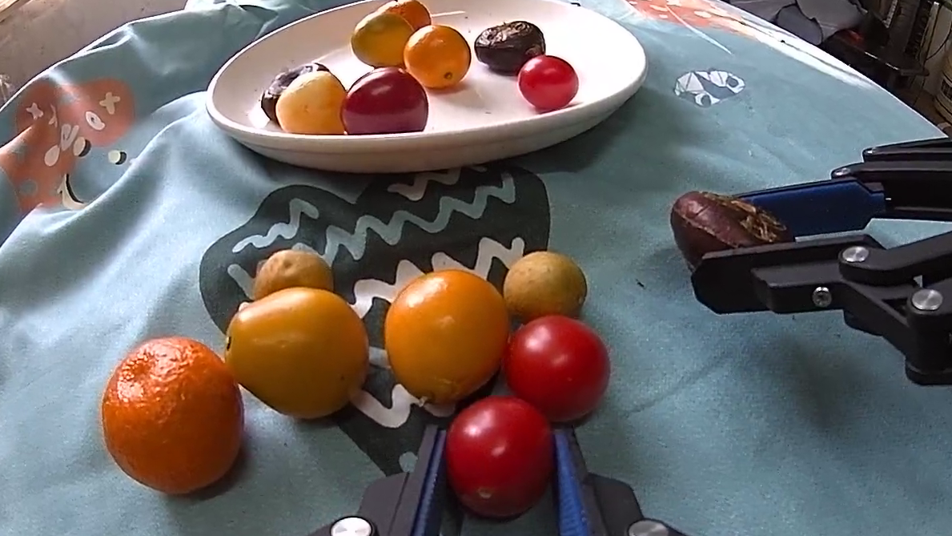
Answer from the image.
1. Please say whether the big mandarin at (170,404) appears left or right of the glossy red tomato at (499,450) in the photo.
left
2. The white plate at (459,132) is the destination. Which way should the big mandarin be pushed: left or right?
right
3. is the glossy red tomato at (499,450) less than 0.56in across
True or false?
False
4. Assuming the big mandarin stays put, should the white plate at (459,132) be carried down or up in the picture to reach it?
down
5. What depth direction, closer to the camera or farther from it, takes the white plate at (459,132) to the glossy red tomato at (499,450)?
closer
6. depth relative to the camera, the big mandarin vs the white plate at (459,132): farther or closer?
closer
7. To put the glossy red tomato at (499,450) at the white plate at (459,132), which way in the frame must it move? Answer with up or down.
up
